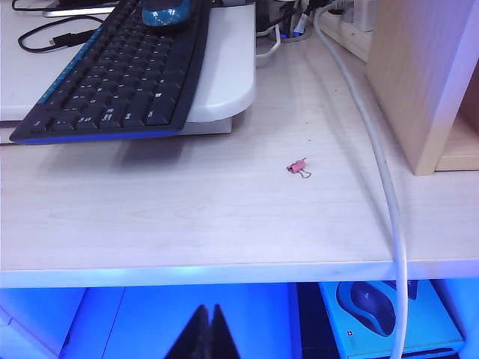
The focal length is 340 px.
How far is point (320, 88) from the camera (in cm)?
43.9
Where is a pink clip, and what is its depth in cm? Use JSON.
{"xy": [296, 167], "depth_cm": 32.5}
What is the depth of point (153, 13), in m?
0.375
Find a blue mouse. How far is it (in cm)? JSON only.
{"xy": [363, 301], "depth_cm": 49.1}
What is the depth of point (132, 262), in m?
0.261
